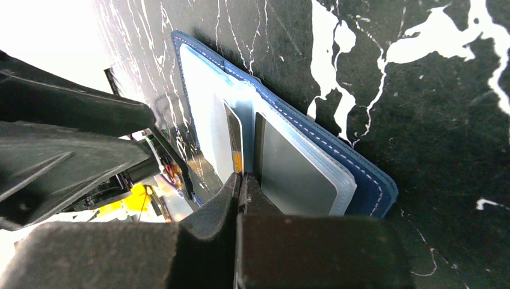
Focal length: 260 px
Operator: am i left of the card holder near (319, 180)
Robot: yes
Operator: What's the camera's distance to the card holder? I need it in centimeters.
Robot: ~10.0 cm
